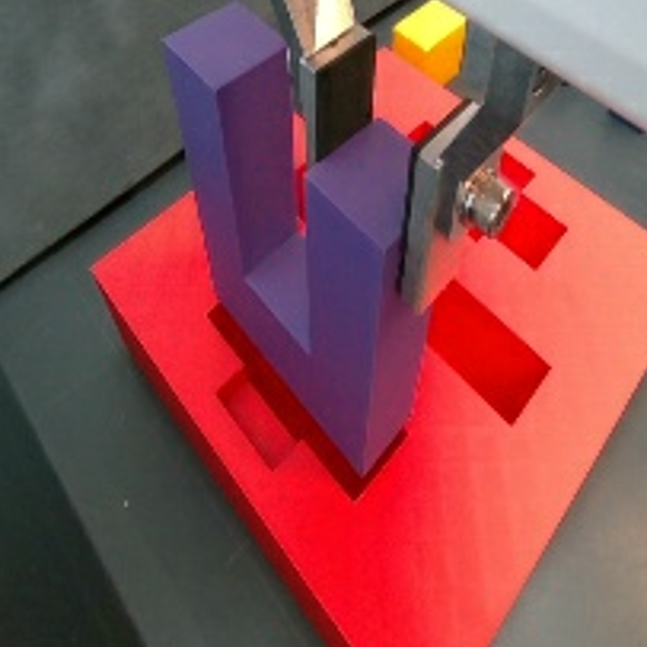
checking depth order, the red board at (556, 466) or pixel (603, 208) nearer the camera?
the red board at (556, 466)
